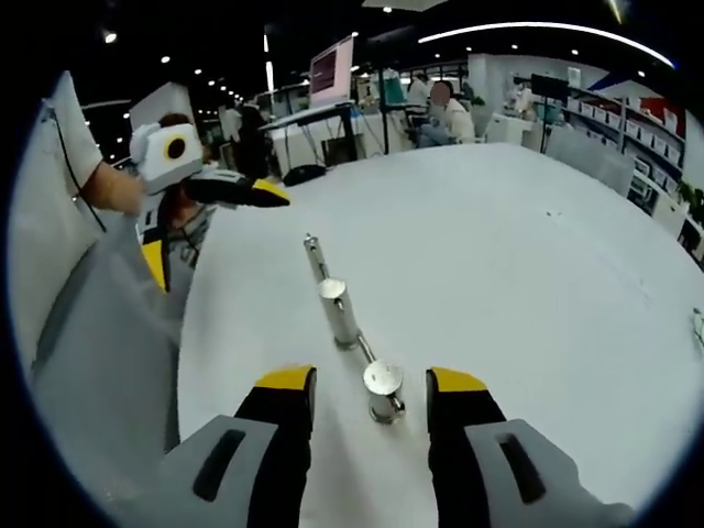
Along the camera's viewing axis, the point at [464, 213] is 330 millimetres out.
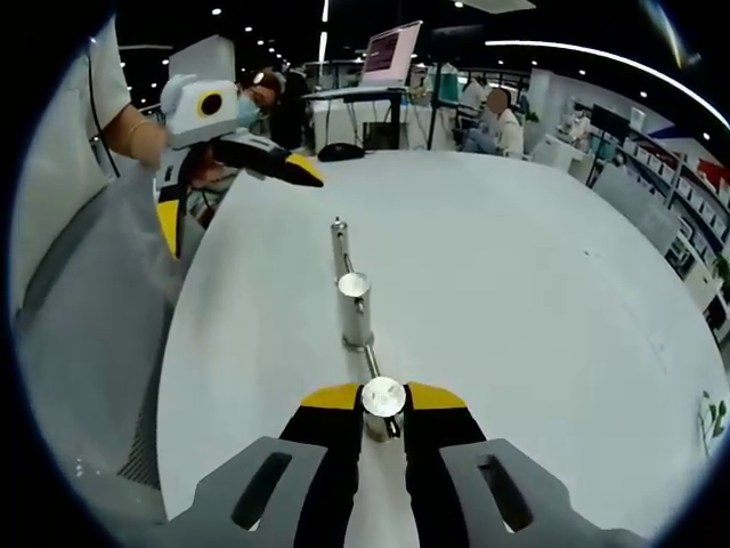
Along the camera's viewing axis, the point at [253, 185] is 410 millimetres out.
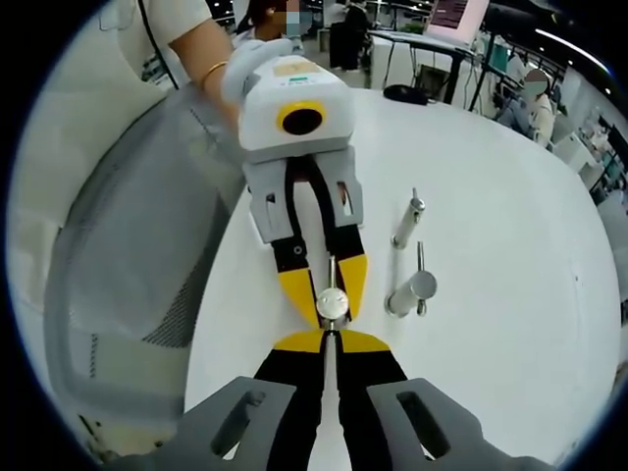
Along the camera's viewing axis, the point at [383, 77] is 1517 millimetres out.
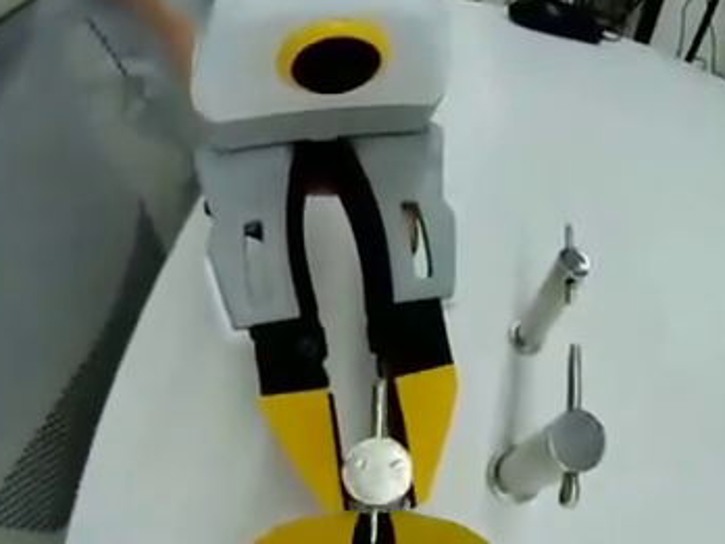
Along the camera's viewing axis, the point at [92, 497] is 155 millimetres out.
